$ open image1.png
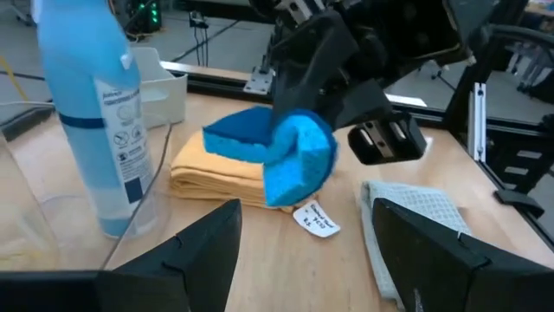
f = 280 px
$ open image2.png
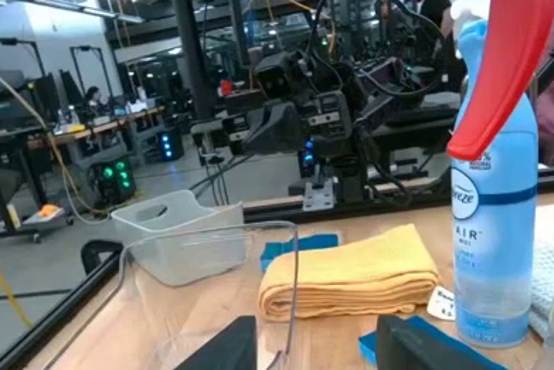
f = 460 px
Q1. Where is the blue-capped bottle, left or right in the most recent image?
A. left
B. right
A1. B. right

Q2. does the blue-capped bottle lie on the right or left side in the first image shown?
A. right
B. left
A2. B. left

